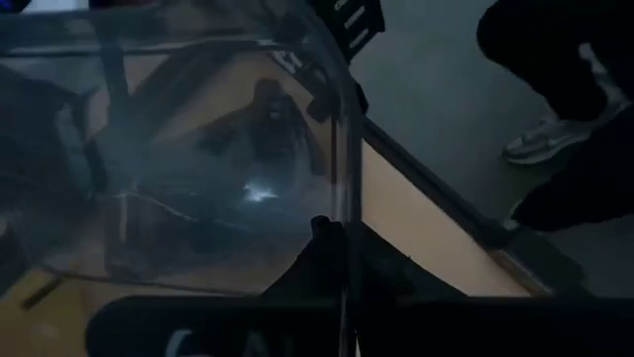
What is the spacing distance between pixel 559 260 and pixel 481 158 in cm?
99.4

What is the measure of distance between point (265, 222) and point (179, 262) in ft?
0.245

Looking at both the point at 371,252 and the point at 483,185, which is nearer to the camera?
the point at 371,252

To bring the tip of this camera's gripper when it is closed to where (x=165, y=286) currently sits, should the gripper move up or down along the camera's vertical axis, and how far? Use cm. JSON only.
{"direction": "down", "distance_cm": 6.1}

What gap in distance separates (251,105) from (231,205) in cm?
7.3

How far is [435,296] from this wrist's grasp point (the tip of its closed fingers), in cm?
5.3

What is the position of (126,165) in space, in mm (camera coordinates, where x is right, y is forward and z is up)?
(-146, 241, 12)

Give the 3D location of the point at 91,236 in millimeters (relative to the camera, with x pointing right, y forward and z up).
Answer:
(-179, 250, -43)

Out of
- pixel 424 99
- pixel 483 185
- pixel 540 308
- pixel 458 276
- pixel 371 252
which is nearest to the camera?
pixel 540 308

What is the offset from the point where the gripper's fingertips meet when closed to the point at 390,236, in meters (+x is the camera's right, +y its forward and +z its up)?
(0.060, 0.204, -0.035)

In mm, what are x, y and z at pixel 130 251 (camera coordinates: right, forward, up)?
(-146, 246, -54)

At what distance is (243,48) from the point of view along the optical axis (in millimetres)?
219

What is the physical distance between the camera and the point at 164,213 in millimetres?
239

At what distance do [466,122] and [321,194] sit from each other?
3.698ft

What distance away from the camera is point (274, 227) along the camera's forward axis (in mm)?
227

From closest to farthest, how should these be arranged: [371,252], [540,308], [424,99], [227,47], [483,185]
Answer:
[540,308] → [371,252] → [227,47] → [483,185] → [424,99]

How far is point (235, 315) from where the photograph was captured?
34mm

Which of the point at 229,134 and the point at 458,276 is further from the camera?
the point at 458,276

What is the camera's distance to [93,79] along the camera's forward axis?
0.761 ft

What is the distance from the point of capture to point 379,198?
329mm

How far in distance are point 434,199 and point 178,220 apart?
0.738 ft

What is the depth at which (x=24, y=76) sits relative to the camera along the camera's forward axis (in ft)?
0.764

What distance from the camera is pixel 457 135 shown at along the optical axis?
1.177 metres

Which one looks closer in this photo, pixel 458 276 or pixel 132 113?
pixel 132 113

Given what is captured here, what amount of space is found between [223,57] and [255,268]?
0.150m

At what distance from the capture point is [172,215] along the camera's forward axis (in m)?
0.238

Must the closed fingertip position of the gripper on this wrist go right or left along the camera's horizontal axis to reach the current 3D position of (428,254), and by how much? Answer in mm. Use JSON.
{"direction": "right", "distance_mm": 90}
